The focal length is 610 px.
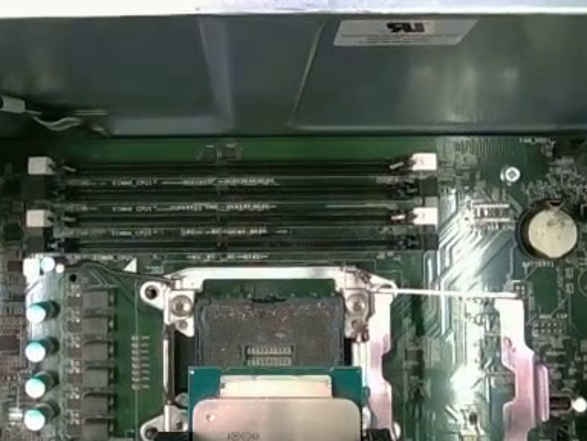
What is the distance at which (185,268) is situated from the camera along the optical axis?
24.2cm

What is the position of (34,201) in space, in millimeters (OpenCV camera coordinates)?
(-101, -8, 229)

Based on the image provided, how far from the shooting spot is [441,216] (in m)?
0.253

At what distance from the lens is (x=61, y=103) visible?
19.9cm

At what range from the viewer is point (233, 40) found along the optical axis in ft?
0.468

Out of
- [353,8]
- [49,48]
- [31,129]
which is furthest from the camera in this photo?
[31,129]

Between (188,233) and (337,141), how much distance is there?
7.0 cm

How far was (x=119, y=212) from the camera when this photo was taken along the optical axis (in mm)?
240

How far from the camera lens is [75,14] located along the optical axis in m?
0.097

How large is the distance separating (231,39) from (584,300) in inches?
7.49

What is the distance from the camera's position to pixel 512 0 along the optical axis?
0.102 metres

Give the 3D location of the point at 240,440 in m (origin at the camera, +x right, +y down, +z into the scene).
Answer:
(-0.013, 0.055, 0.152)

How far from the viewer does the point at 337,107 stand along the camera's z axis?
0.211 metres

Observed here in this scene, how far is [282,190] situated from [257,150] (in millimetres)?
19

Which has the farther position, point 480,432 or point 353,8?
point 480,432

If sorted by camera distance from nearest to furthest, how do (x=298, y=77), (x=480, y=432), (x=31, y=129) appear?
(x=298, y=77) → (x=31, y=129) → (x=480, y=432)

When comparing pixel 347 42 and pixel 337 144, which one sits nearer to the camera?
pixel 347 42

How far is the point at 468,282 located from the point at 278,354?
82 millimetres

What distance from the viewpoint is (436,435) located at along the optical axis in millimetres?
247

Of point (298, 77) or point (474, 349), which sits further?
point (474, 349)

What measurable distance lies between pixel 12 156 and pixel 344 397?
168 mm

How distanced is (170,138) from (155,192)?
2.3cm

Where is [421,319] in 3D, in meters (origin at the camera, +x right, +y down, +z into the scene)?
(0.051, 0.040, 0.250)
